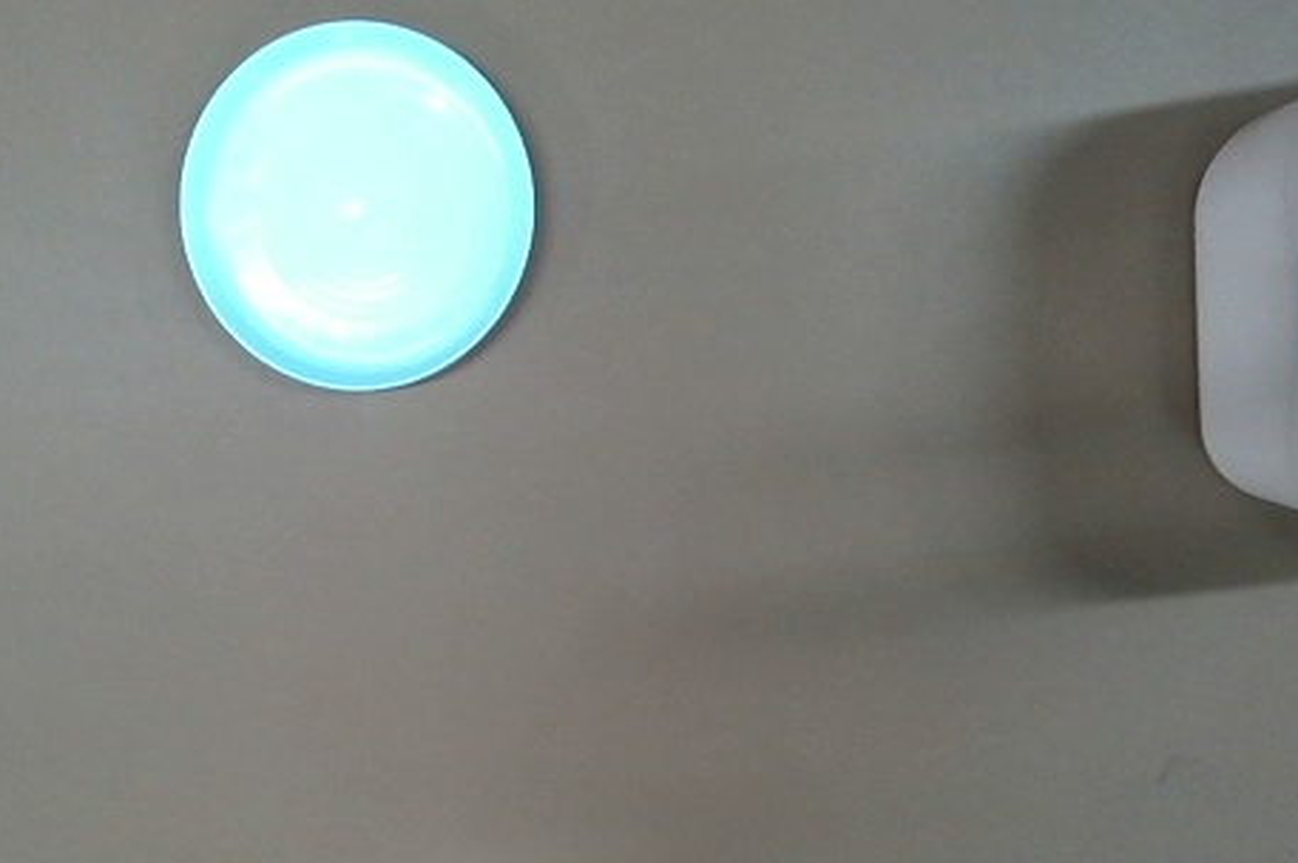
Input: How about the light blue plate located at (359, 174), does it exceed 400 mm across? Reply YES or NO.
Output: NO
